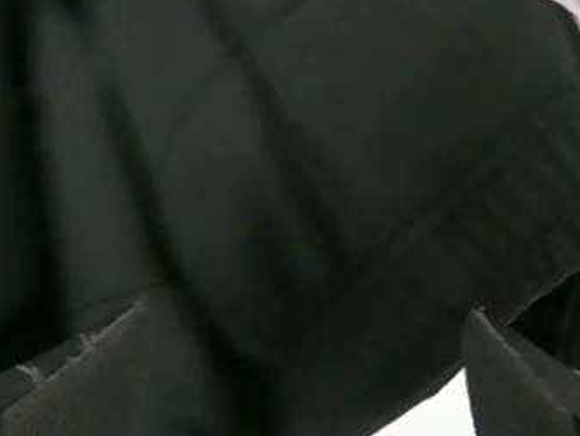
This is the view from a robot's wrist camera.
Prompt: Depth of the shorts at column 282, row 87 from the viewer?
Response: It's 181 millimeters away.

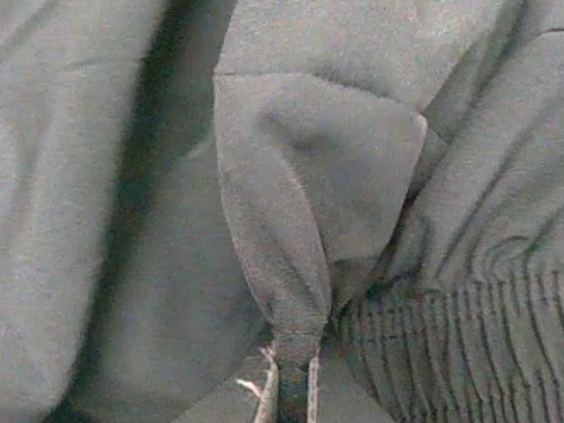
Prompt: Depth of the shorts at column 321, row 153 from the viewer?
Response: It's 141 millimeters away.

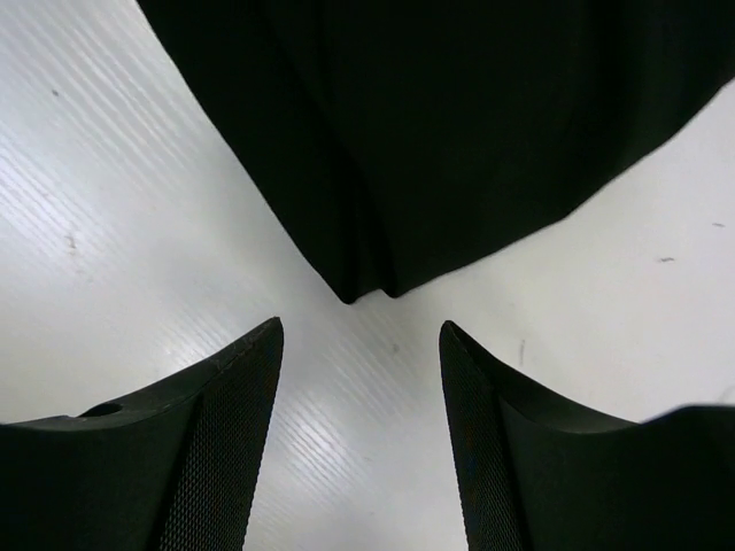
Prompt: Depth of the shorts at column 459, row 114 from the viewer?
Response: It's 196 millimeters away.

